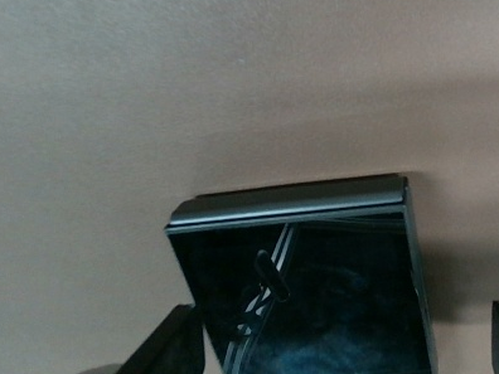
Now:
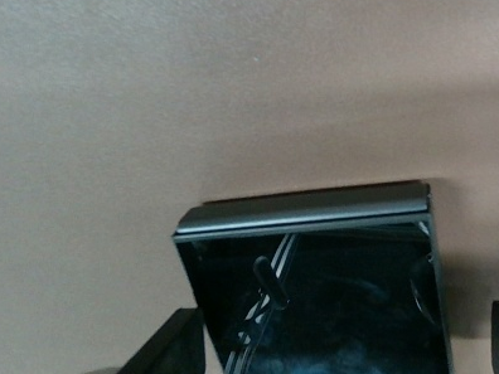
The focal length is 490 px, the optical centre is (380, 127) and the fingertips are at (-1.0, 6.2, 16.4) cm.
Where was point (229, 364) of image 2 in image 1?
[229, 354]
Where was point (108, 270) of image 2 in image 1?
[108, 260]
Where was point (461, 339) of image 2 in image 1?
[442, 324]
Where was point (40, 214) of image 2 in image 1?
[43, 208]
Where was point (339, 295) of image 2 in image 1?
[322, 283]
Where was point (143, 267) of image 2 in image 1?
[140, 258]
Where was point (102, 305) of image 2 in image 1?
[103, 294]
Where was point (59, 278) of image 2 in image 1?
[62, 268]
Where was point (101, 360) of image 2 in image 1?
[104, 346]
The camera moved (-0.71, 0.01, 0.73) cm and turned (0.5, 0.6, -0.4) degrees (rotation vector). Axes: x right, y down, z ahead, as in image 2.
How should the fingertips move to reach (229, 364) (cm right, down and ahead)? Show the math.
In image 1: (229, 354)
Lens distortion: small
Without the rotation = (229, 354) rotated by (-0.5, -0.6, 0.4) degrees = (221, 359)
Disparity in x = 221 - 229 = -8 px, too small to triangulate
Depth ≈ 14.4 cm
Right of the camera = (x - centre x) * depth / focal length = (229 - 380) * 14.4 / 490 = -4.4 cm
Down from the camera = (y - centre y) * depth / focal length = (364 - 127) * 14.4 / 490 = 7.0 cm
Offset = (right, down, depth) - fingertips = (-4.4, 7.0, 14.4) - (-1.0, 6.2, 16.4) = (-3.4, 0.8, -2.0) cm
Between the fingers? maybe
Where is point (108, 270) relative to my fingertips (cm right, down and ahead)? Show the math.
In image 1: (108, 260)
Lens distortion: small
Without the rotation = (108, 260) rotated by (-0.5, -0.6, 0.4) degrees = (100, 263)
Disparity in x = 100 - 108 = -8 px, too small to triangulate
Depth ≈ 15.1 cm
Right of the camera = (x - centre x) * depth / focal length = (108 - 380) * 15.1 / 490 = -8.4 cm
Down from the camera = (y - centre y) * depth / focal length = (270 - 127) * 15.1 / 490 = 4.4 cm
Offset = (right, down, depth) - fingertips = (-8.4, 4.4, 15.1) - (-1.0, 6.2, 16.4) = (-7.4, -1.8, -1.3) cm
Between the fingers? no
